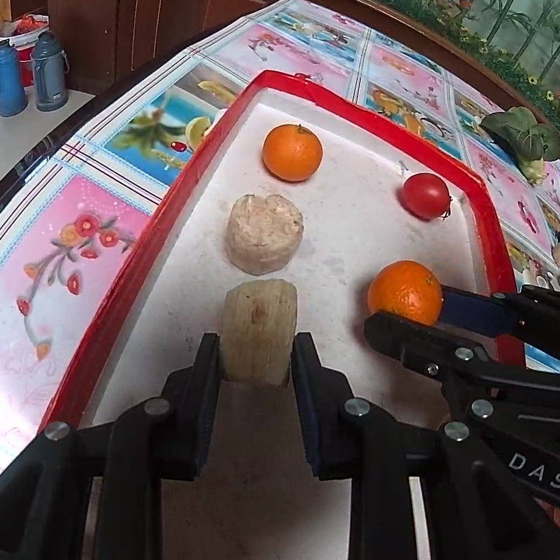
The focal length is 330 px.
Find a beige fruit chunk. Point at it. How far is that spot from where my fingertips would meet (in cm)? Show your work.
Where the fingertips would meet: pixel (254, 343), depth ~ 13.1 cm
Beige fruit chunk: pixel (264, 229), depth ~ 13.7 cm
Ahead = object depth - fingertip depth = 13.7 - 13.1 = 0.6 cm
Right of the fingertips ~ 0.4 cm
Down from the fingertips ~ -4.6 cm
Distance = sqrt(ahead**2 + right**2 + down**2) = sqrt(0.6**2 + 0.4**2 + (-4.6)**2) = 4.7 cm
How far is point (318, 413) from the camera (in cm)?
7.7
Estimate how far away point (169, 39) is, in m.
1.183
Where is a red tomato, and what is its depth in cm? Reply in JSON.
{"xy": [423, 195], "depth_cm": 19.4}
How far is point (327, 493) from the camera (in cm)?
10.8
